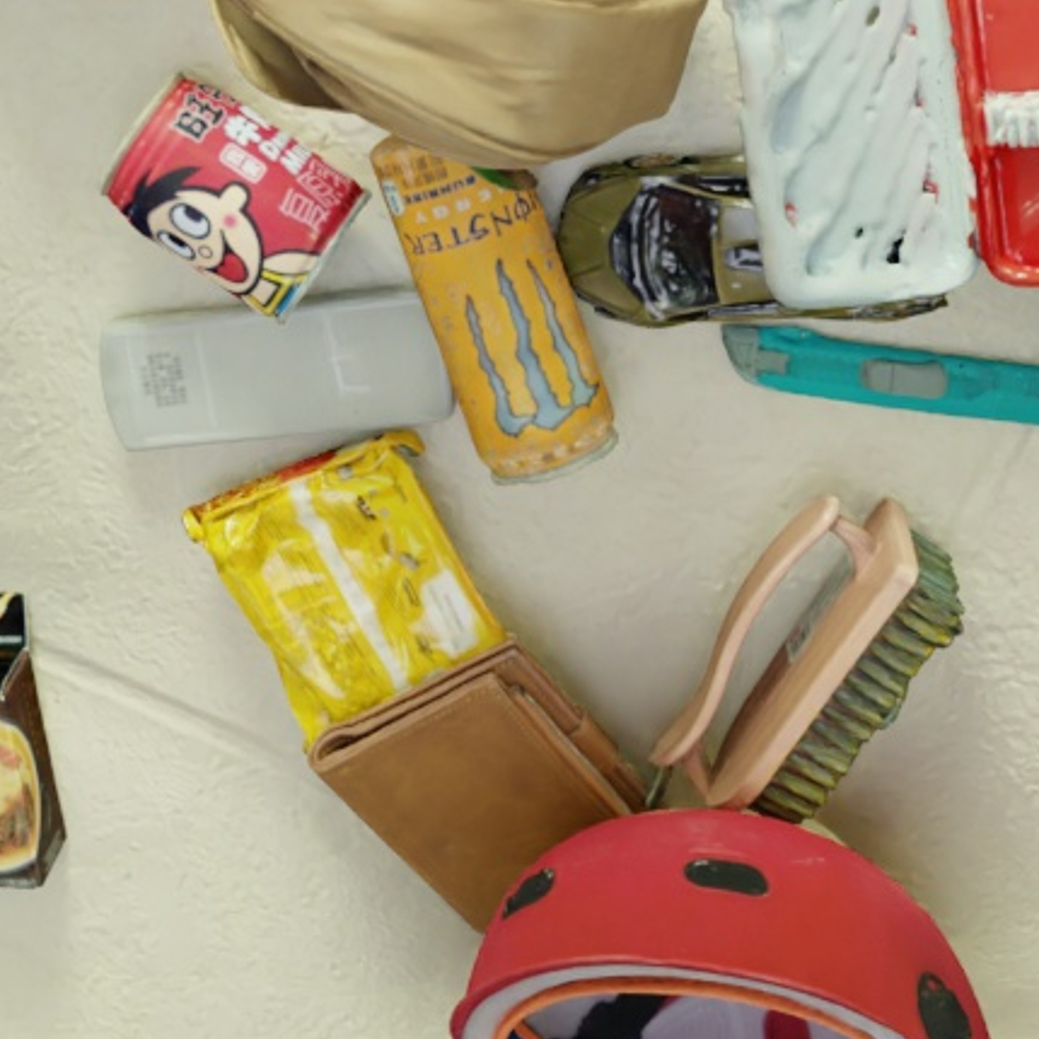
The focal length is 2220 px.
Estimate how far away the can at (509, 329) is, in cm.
88.2
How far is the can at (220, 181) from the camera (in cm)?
89.3
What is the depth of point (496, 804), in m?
0.92
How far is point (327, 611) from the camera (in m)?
0.92
